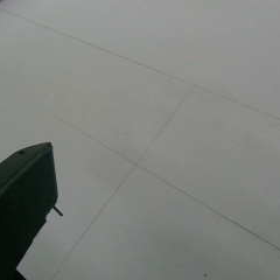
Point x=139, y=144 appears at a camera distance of 21.2 cm.
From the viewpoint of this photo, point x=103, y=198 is 19.4 cm away.
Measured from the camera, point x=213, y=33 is 26.2 cm away.
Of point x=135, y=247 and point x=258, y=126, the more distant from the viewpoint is point x=258, y=126.
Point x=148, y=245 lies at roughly 17.2 cm from the camera.
